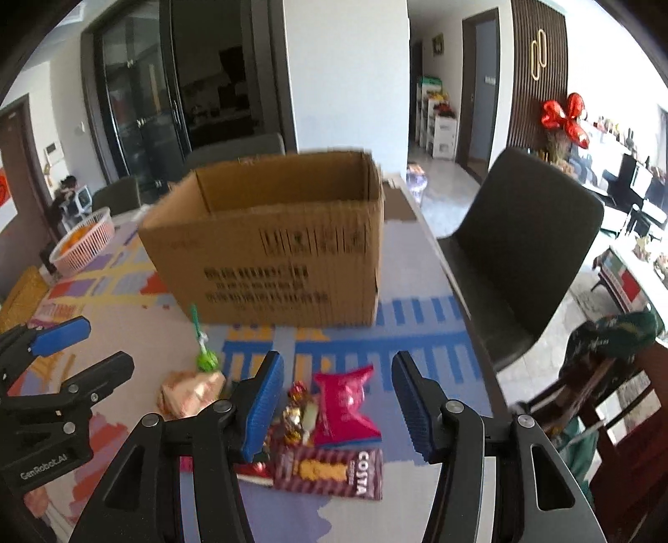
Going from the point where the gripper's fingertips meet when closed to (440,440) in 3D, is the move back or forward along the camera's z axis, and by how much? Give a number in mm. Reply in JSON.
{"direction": "back", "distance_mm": 66}

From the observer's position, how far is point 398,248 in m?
0.379

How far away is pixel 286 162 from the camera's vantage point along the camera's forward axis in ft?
0.925

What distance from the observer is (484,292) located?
62.3 cm

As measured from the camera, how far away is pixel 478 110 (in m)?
2.292

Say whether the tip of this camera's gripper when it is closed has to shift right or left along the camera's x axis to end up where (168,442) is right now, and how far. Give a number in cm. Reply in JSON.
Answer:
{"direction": "left", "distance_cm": 5.4}

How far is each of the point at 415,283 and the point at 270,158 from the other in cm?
24.3

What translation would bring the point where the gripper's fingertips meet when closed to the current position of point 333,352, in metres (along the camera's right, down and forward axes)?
(-0.006, 0.030, 0.132)

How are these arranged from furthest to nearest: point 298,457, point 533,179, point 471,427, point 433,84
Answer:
point 433,84, point 533,179, point 298,457, point 471,427

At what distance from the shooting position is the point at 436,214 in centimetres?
190.4

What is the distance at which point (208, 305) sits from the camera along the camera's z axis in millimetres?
262

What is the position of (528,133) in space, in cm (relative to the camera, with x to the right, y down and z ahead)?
(173.2, -140.2, 153.4)

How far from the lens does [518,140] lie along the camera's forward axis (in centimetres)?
161.5

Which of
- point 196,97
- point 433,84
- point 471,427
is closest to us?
point 471,427

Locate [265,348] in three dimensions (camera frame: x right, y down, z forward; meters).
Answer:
(-0.078, 0.066, 0.267)

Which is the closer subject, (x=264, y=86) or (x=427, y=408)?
(x=427, y=408)

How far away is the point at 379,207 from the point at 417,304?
0.161 meters

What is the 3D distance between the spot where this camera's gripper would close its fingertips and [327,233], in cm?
9.8

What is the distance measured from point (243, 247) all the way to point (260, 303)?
7.3cm

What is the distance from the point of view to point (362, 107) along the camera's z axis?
1.062 meters

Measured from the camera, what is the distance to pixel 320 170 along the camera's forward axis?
28.9 cm

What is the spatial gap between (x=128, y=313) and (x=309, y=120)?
1.220 metres

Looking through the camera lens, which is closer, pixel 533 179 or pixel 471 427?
pixel 471 427

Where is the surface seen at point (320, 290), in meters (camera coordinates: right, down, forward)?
(-0.016, 0.002, 0.236)

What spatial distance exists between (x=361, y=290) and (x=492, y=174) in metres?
0.615

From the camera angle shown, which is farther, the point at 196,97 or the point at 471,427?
the point at 196,97

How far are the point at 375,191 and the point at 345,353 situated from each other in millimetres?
162
